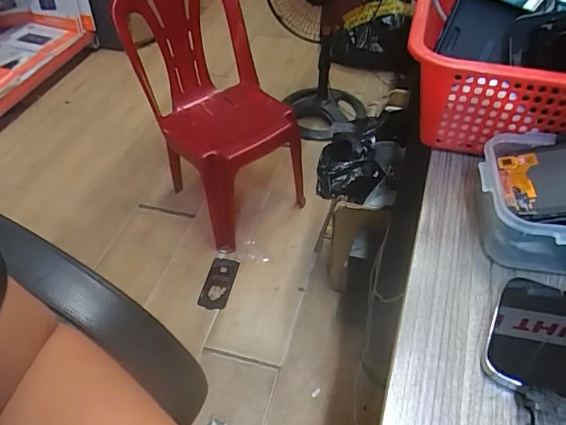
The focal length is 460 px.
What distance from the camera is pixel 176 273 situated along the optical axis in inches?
48.97

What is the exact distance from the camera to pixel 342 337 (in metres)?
1.090

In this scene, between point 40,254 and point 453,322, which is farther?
point 40,254

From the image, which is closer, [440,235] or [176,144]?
[440,235]

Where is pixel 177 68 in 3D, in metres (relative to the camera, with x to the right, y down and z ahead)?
(-0.284, -0.388, 1.245)

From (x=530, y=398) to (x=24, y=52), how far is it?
2.173 metres

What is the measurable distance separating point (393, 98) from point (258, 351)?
708 mm

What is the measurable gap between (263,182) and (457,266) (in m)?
1.125

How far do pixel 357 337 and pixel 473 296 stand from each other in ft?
2.693

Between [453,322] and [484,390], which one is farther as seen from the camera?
[453,322]

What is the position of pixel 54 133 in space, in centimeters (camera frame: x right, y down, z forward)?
(-84.2, -29.1, 170.9)

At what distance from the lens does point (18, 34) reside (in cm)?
203.4

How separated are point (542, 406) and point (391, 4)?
5.110 ft

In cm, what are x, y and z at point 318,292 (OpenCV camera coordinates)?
(9.1, 20.2, 117.6)

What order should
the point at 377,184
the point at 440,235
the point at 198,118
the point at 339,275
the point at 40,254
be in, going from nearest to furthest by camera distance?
1. the point at 440,235
2. the point at 40,254
3. the point at 377,184
4. the point at 339,275
5. the point at 198,118

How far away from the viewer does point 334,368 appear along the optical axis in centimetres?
103.4

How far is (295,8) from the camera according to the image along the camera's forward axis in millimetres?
1337

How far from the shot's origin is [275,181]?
1.428 meters

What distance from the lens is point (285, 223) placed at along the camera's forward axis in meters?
1.342

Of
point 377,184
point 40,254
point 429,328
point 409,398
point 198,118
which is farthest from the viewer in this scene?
point 198,118

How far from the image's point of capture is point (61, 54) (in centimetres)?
195.4

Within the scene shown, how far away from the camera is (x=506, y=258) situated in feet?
1.011

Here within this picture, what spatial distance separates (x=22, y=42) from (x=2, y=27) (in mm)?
230
